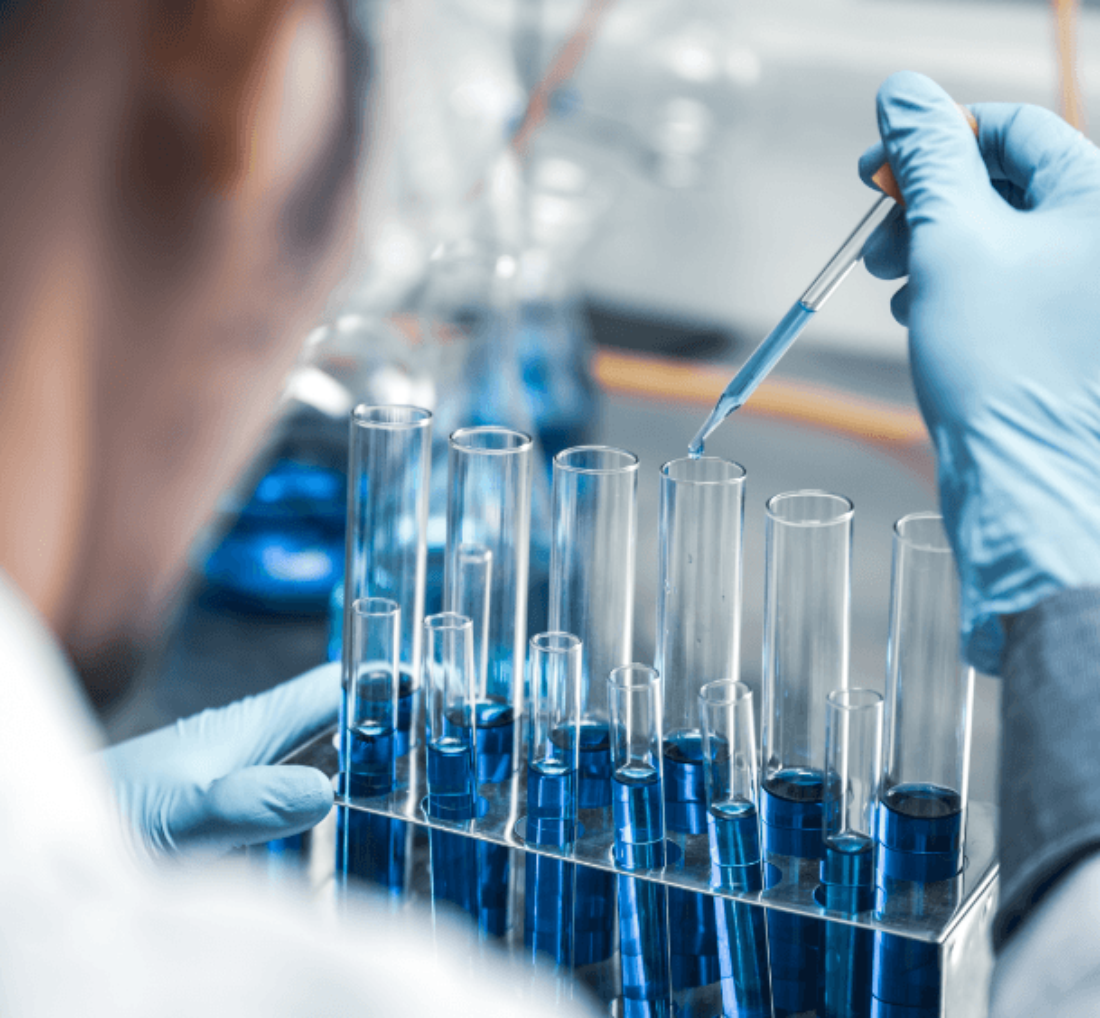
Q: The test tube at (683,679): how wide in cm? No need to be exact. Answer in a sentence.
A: For the test tube at (683,679), the width is 2 cm.
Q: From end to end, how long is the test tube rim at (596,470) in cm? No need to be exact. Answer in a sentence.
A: End to end, the test tube rim at (596,470) spans about 2 cm.
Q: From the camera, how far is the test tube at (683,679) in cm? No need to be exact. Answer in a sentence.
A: The test tube at (683,679) appears at a camera distance of 44 cm.
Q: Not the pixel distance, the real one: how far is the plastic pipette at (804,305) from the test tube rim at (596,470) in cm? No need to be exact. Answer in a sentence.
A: Between the plastic pipette at (804,305) and the test tube rim at (596,470), the distance is 7 cm.
